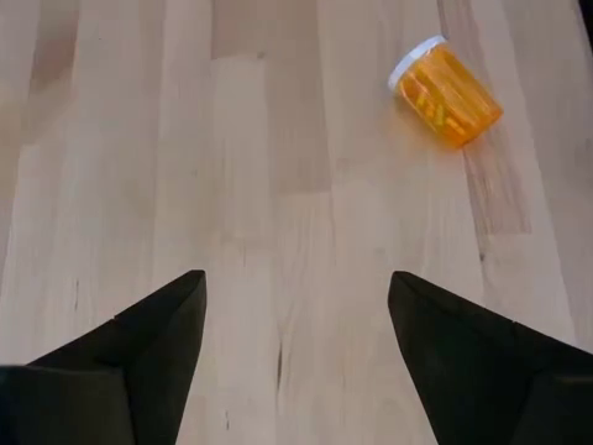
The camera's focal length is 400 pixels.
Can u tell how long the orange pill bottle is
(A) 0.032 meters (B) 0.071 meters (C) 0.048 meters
B

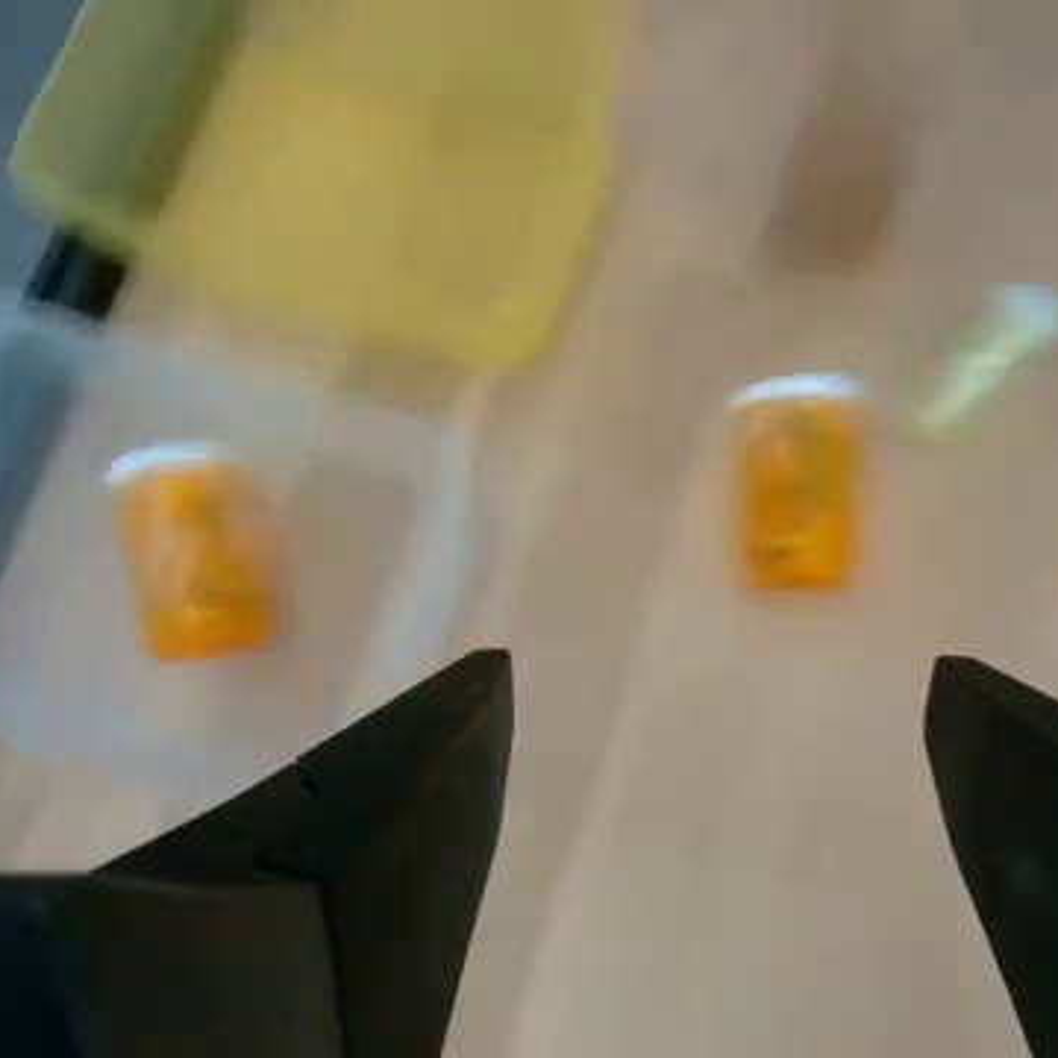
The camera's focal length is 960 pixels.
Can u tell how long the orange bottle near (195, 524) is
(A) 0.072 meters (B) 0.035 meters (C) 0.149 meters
A

